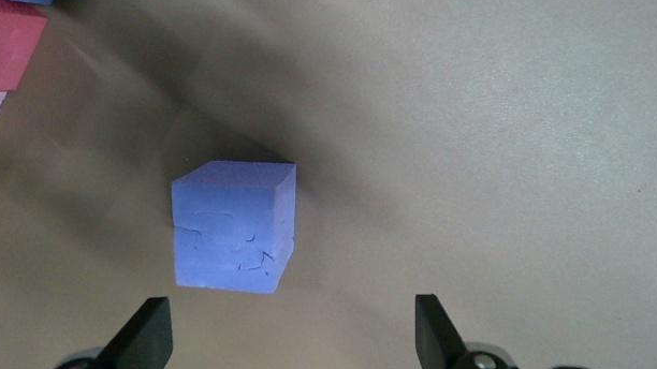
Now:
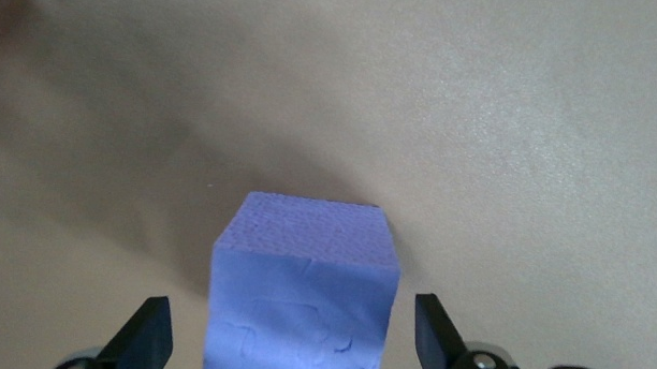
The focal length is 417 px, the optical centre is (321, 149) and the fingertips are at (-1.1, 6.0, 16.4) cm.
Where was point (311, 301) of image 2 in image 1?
[229, 211]
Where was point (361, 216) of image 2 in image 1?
[276, 167]
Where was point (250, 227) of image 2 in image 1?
[198, 175]
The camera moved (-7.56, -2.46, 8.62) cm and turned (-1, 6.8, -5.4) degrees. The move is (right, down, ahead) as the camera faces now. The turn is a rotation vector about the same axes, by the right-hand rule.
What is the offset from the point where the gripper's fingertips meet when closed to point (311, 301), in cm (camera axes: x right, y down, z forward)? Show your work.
Match in image 1: (229, 211)
Lens distortion: small
Corrected for the turn = (229, 211) rotated by (1, -6.8, 5.4) degrees = (170, 194)
Disparity in x = 170 - 311 = -141 px
Pixels from centre = 170 - 321 = -151 px
Depth = (focal length * move right - pixels from centre * move ahead) / disparity = (417 * (-7.56) - (-151) * 8.62) / (-141) = (-3152.52 - (-1301.62)) / (-141) = -1850.9 / (-141) = 13.1 cm
Right of the camera = (x - centre x) * depth / focal length = (311 - 321) * 13.1 / 417 = -0.3 cm
Down from the camera = (y - centre y) * depth / focal length = (301 - 149) * 13.1 / 417 = 4.8 cm
Offset = (right, down, depth) - fingertips = (-0.3, 4.8, 13.1) - (-1.1, 6.0, 16.4) = (0.8, -1.2, -3.3) cm
Between the fingers? maybe
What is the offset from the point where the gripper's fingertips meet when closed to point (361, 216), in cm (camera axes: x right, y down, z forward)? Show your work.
Match in image 1: (276, 167)
Lens distortion: small
Corrected for the turn = (276, 167) rotated by (1, -6.8, 5.4) degrees = (224, 153)
Disparity in x = 224 - 361 = -137 px
Pixels from centre = 224 - 321 = -97 px
Depth = (focal length * move right - pixels from centre * move ahead) / disparity = (417 * (-7.56) - (-97) * 8.62) / (-137) = (-3152.52 - (-836.14)) / (-137) = -2316.38 / (-137) = 16.9 cm
Right of the camera = (x - centre x) * depth / focal length = (361 - 321) * 16.9 / 417 = 1.6 cm
Down from the camera = (y - centre y) * depth / focal length = (216 - 149) * 16.9 / 417 = 2.7 cm
Offset = (right, down, depth) - fingertips = (1.6, 2.7, 16.9) - (-1.1, 6.0, 16.4) = (2.7, -3.3, 0.5) cm
Between the fingers? no
